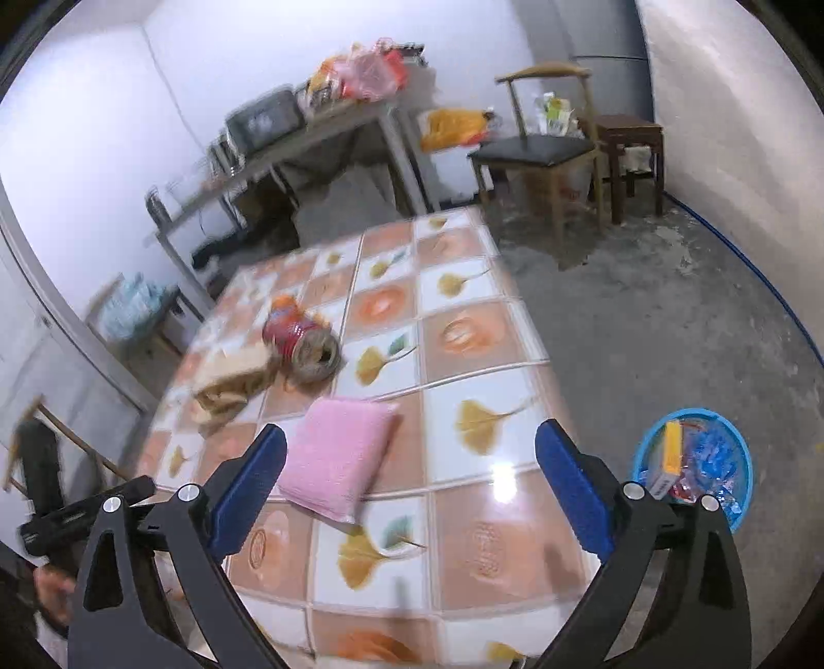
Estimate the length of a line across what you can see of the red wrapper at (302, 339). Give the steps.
Actual size ≈ 6.5 cm
Edges: (278, 360), (324, 321)
Apparent size = √((324 - 278)² + (360 - 321)²) = 60 px
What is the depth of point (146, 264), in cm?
130.4
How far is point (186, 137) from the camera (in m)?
1.665
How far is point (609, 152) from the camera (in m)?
0.881
